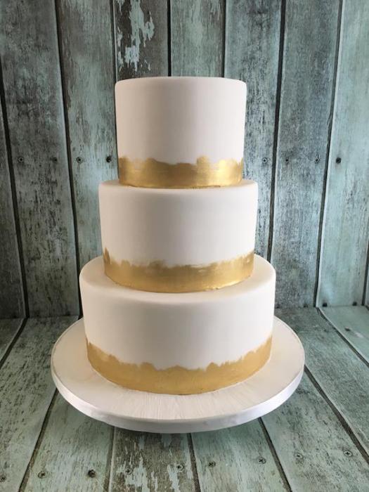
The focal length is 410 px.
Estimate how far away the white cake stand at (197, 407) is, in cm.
59.3
